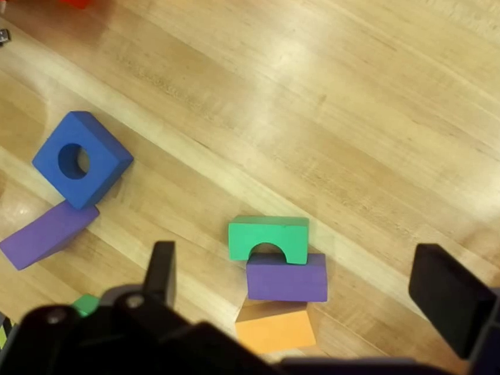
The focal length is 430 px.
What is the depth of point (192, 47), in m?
0.438
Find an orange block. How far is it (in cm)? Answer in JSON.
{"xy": [274, 327], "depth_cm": 43.9}
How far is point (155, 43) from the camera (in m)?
0.447
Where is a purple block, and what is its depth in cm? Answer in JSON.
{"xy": [279, 281], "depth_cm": 42.6}
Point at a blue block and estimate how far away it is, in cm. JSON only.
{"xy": [80, 133], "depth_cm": 44.7}
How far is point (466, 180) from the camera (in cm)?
39.7
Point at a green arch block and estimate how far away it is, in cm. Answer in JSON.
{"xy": [253, 230], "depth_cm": 42.4}
